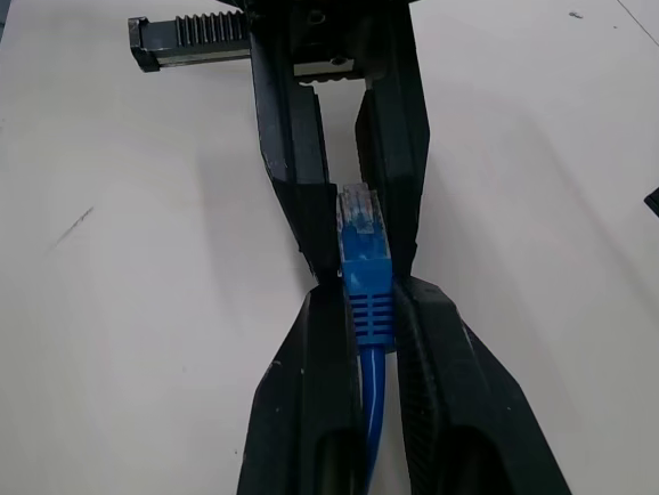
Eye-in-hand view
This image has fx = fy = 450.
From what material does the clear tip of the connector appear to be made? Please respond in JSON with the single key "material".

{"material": "plastic"}

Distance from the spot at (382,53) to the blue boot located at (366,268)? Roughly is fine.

~0.06 m

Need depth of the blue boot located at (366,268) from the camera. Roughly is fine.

~0.09 m

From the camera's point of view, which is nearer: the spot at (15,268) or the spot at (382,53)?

the spot at (382,53)

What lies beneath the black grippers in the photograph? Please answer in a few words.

A white, slightly marked surface.

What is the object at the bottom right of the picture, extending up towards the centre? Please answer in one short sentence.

It is a black gripper finger.

